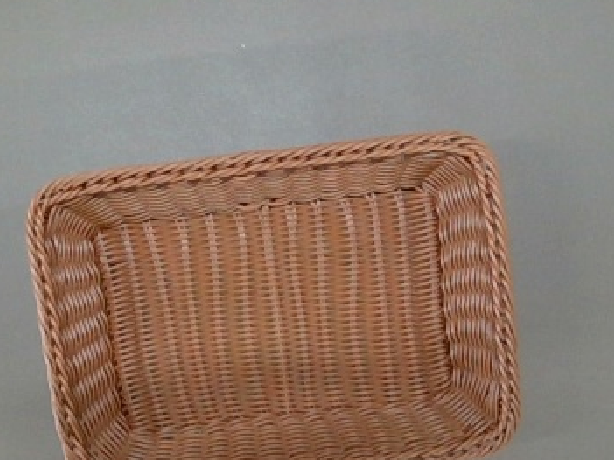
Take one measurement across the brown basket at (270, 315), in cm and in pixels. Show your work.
Physical size ≈ 33.0 cm
Opposite edges: (44, 343), (510, 289)
Size in pixels = √((510 - 44)² + (343 - 289)²) = 469 px
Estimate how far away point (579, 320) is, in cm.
56.4
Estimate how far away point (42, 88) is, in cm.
53.2
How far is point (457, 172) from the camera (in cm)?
49.4
